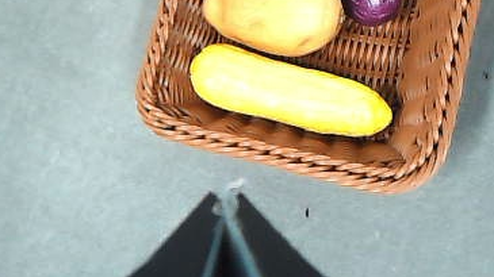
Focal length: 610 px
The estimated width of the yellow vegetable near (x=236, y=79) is 4cm.
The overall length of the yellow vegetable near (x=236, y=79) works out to 13cm.
